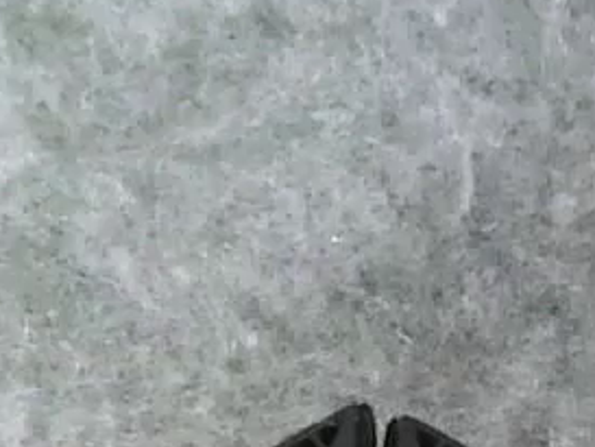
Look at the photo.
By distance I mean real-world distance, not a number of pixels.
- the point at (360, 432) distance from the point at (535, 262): 0.042m
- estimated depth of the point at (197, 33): 0.152m
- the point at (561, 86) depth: 0.149m
